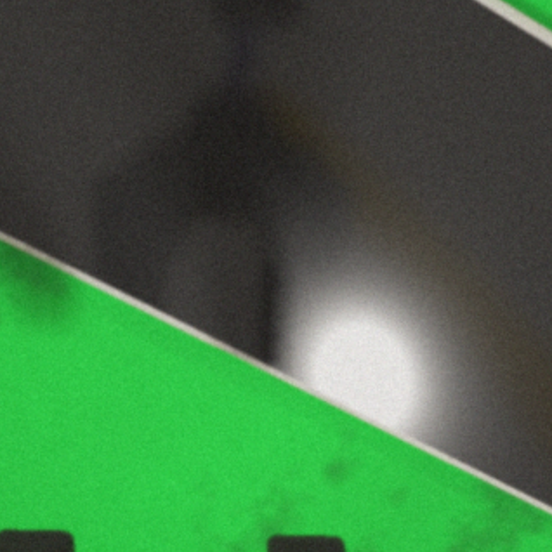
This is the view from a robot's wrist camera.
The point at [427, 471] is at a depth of 158 millimetres.
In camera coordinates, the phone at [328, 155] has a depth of 123 millimetres.
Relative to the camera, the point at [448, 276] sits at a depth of 132 millimetres.
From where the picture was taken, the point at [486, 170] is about 124 millimetres away.
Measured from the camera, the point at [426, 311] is 134 millimetres away.
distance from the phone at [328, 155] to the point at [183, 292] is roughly 36 millimetres
